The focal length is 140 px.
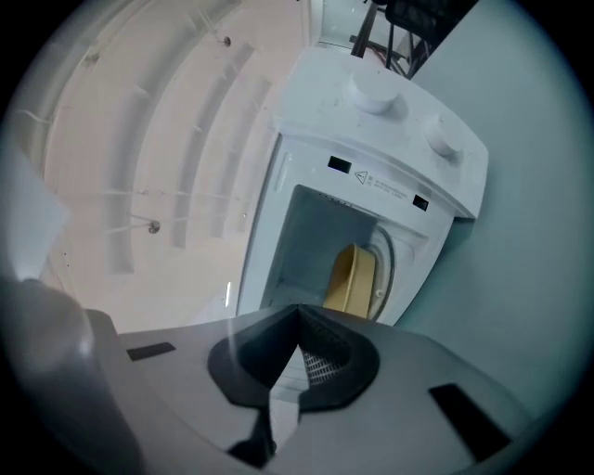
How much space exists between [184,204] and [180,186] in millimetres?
450

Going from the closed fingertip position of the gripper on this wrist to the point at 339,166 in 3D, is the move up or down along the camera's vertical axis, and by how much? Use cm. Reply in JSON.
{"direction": "up", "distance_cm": 12.5}

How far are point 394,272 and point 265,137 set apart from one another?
5.854 metres

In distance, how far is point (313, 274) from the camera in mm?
448

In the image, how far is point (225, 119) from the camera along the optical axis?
8.997 feet

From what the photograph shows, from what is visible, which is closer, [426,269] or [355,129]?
[355,129]

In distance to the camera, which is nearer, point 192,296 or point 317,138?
point 317,138

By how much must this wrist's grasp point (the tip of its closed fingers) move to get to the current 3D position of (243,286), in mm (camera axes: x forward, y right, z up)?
(70, -66, -14)

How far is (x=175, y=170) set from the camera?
2.223m

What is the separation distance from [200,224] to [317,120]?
14.332 ft

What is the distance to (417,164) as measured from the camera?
0.305 feet

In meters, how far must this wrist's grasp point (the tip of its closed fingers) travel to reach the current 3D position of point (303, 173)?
0.122

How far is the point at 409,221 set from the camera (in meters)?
0.136

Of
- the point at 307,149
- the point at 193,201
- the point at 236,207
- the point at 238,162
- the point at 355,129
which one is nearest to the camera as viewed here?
the point at 355,129

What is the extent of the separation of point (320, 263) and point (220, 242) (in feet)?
15.125

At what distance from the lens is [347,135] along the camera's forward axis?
99 millimetres

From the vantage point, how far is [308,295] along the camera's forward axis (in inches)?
17.25

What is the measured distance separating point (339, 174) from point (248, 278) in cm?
16.4

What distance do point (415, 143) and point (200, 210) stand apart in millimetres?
4291

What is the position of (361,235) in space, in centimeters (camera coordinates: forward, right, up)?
(35.6, 17.0, 0.4)

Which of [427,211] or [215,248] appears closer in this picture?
[427,211]

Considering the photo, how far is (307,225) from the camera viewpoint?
41.1cm

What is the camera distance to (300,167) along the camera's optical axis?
0.135 metres

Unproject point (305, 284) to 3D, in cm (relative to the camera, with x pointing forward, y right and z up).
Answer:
(45.6, 2.6, -16.0)

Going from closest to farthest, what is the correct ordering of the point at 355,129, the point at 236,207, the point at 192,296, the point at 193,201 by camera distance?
the point at 355,129
the point at 192,296
the point at 193,201
the point at 236,207

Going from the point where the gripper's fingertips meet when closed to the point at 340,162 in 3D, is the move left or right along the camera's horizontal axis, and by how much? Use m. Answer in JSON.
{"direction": "right", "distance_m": 0.050}

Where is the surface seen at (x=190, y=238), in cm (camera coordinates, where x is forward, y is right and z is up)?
(325.7, -290.4, -5.6)
